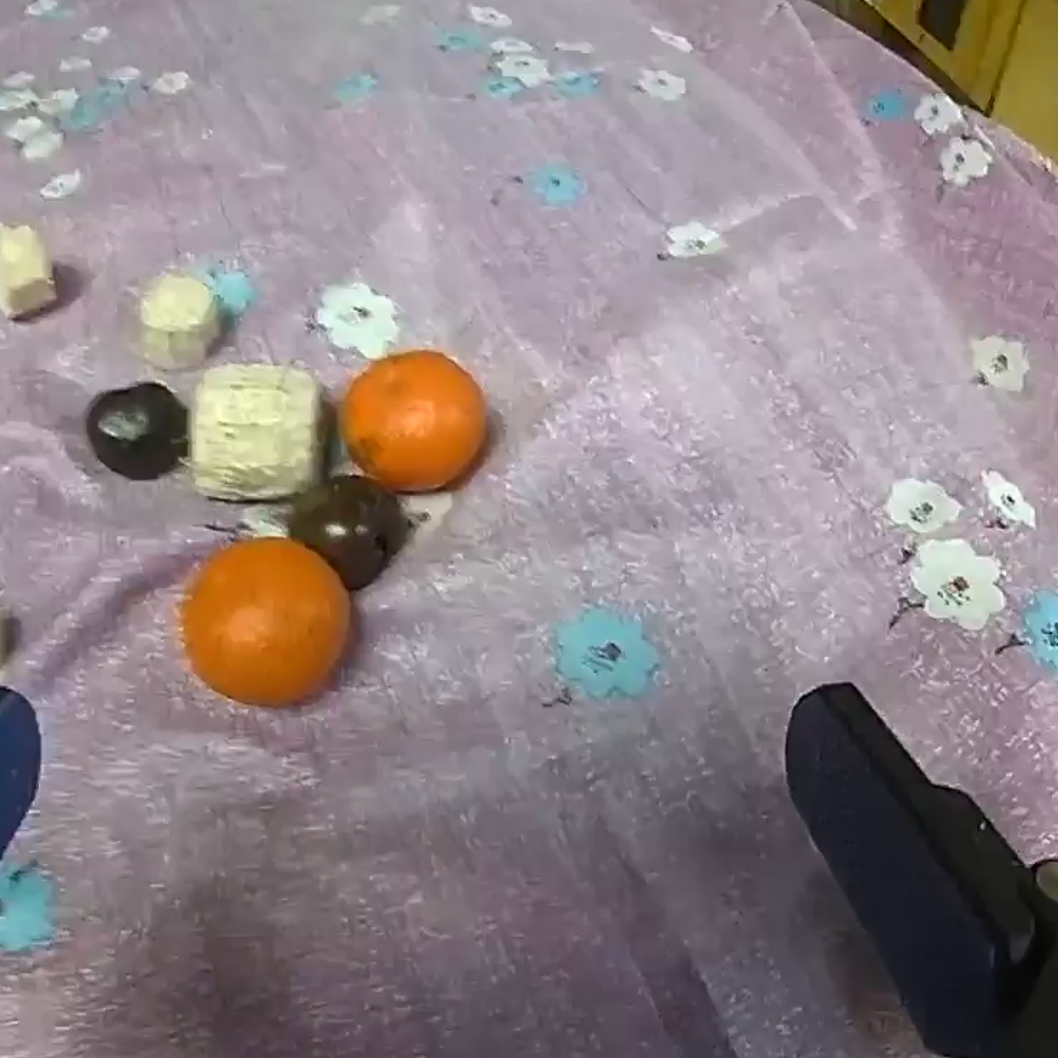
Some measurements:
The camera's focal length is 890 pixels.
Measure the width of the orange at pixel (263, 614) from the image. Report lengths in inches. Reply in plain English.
Side to side, the width of the orange at pixel (263, 614) is about 1.3 in.
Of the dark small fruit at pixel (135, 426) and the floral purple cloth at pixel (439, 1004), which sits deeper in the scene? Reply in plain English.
Between the dark small fruit at pixel (135, 426) and the floral purple cloth at pixel (439, 1004), the one lying at greater depth is the dark small fruit.
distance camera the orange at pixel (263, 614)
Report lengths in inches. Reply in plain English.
The distance from the camera to the orange at pixel (263, 614) is 6.6 in.
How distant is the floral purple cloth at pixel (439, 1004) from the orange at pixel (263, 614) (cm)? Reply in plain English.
From the orange at pixel (263, 614) to the floral purple cloth at pixel (439, 1004) it is 8.1 cm.
